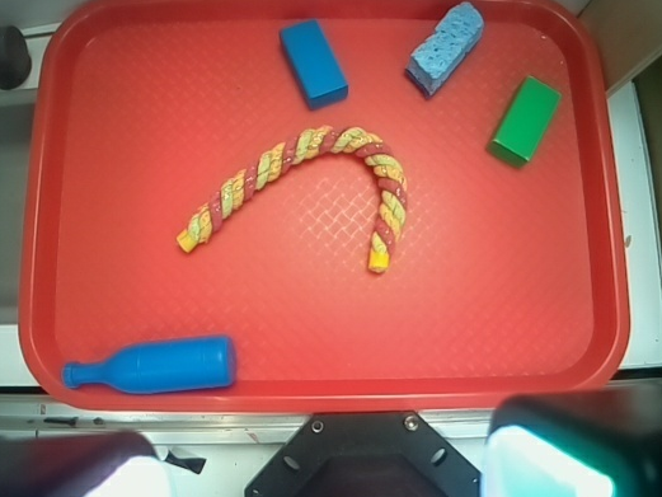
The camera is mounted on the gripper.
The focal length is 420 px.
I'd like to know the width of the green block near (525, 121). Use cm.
3.1
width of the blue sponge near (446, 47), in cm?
2.9
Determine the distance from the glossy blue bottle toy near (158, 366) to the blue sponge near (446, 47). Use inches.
11.4
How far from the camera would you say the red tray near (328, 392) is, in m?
0.271
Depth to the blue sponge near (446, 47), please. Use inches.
11.3
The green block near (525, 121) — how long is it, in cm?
6.5
